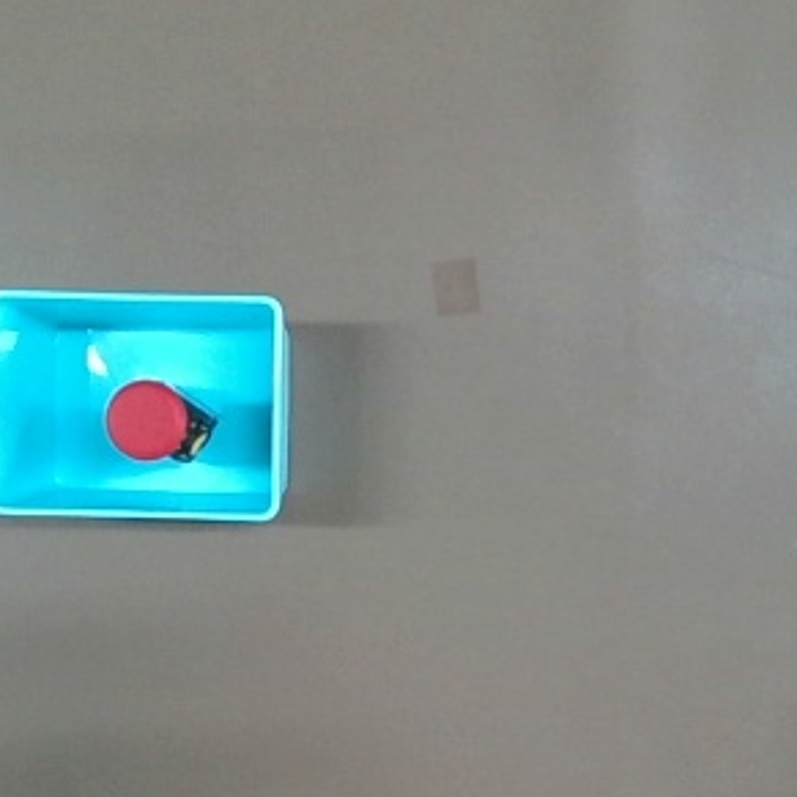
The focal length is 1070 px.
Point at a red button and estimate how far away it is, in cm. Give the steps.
Pixel: (146, 414)
Opposite edges: (108, 420), (187, 420)
Size in pixels = 187 − 108 = 79 px
Physical size ≈ 3.7 cm
Depth = focal length × physical size ÷ size in pixels = 1070 × 3.7 ÷ 79 = 50.1 cm
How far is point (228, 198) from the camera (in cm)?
57.4
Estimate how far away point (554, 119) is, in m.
0.572
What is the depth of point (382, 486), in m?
0.585
